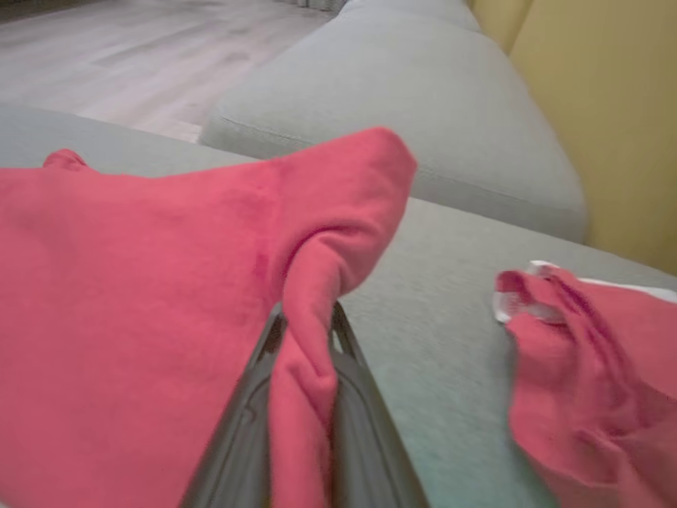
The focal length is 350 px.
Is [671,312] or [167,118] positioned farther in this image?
[167,118]

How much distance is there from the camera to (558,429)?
0.478 feet

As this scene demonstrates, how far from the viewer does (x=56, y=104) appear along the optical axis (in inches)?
43.99

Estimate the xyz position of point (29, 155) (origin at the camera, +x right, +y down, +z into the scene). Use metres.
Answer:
(-0.246, -0.080, 0.254)

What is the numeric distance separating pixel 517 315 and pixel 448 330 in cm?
3.5

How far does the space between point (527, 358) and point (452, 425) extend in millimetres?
47

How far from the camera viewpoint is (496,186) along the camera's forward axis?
0.453m

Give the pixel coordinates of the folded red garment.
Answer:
[97,281]

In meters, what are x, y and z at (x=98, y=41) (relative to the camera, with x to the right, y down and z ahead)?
(-1.198, -1.066, 1.668)

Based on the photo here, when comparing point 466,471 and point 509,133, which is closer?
point 466,471

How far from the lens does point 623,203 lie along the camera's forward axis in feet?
1.575

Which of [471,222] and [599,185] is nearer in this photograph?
[471,222]

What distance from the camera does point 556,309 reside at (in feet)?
0.595

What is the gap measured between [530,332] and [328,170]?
0.440 feet

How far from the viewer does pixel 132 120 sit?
1114mm

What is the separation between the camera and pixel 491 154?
18.62 inches

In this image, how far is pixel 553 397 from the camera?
6.14 inches

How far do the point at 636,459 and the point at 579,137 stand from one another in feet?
2.099
